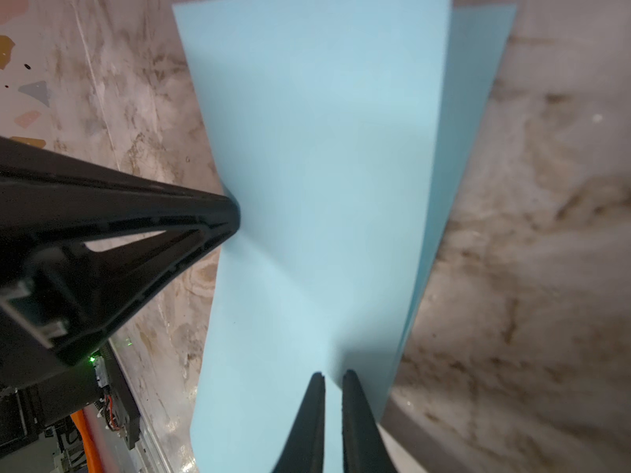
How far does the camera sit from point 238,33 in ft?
0.32

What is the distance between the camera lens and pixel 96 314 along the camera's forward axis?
0.348 ft

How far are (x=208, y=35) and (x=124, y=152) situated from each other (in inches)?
5.86

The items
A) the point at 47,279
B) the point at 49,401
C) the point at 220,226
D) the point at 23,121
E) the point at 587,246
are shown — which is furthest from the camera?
the point at 23,121

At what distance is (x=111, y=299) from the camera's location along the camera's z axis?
0.11 meters

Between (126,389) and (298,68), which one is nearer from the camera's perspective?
(298,68)

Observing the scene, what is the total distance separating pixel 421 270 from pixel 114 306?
114 mm

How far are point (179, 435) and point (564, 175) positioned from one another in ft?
1.00

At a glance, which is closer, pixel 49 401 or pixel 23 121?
pixel 49 401

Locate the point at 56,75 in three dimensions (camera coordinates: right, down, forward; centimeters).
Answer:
(-31.5, -18.5, 34.9)

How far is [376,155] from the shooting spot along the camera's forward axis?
69mm

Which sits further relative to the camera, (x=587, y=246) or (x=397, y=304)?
(x=397, y=304)

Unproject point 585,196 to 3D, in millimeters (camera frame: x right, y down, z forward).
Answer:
(53, -7, 48)

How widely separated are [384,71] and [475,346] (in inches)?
2.68

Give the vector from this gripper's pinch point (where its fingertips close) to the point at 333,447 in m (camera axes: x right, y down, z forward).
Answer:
(0.001, 0.029, 0.011)

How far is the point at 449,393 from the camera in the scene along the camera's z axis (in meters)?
0.07

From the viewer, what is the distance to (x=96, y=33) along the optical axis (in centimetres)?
22.3

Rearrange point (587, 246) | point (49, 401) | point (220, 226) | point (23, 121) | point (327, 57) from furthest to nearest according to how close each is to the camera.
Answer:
point (23, 121), point (49, 401), point (220, 226), point (327, 57), point (587, 246)

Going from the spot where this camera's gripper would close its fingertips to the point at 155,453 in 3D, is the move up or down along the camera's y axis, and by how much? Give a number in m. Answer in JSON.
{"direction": "down", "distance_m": 0.169}

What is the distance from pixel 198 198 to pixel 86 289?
5.3 centimetres

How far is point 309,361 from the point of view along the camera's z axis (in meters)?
0.11

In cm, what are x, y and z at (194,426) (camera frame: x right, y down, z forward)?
(-9.0, 13.4, 20.9)

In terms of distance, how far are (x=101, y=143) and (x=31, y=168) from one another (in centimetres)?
21.3

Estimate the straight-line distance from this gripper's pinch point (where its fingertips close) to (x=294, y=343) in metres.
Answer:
0.02

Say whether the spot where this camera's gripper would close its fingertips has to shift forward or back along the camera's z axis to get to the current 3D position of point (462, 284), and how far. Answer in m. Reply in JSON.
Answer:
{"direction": "back", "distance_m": 0.029}

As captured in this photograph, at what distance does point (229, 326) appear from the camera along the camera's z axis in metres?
0.15

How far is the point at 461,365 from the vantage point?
2.70 inches
